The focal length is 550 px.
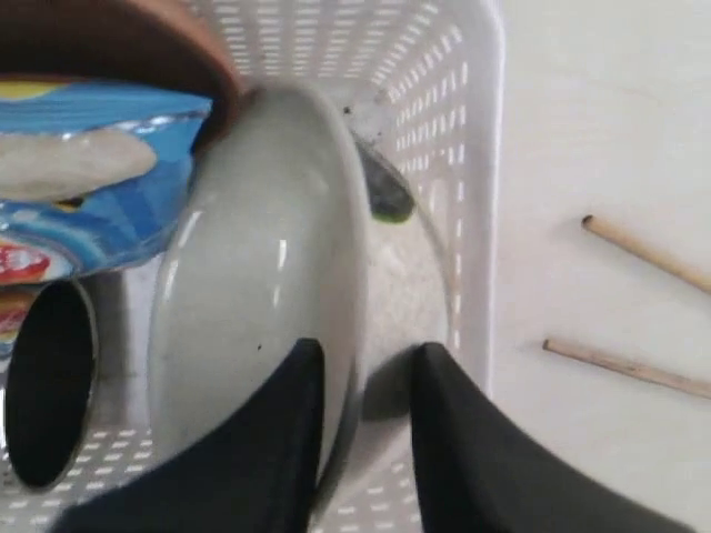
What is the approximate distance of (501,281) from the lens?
0.222 meters

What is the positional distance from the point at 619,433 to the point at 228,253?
18.1 centimetres

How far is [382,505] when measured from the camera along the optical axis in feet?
0.758

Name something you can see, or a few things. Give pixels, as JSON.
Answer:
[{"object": "tilted off-white bowl", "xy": [266, 290]}, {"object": "blue chips bag", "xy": [79, 190]}]

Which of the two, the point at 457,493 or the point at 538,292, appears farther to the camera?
the point at 538,292

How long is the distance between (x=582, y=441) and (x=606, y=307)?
59 mm

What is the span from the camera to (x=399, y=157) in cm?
21.1

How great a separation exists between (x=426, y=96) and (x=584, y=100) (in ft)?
0.203

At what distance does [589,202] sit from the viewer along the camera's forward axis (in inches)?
8.65

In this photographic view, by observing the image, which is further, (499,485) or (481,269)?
(481,269)

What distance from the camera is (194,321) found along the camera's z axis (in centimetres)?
19.0

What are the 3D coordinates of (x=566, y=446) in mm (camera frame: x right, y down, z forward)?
(90, 86, 234)

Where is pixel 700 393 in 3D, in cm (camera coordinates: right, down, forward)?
(14.8, 6.4, 23.6)

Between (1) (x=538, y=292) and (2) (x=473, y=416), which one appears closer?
(2) (x=473, y=416)

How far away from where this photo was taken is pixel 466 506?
2.77 inches

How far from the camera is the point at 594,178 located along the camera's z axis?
8.59 inches

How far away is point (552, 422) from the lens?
232 mm

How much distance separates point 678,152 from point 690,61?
0.035 meters
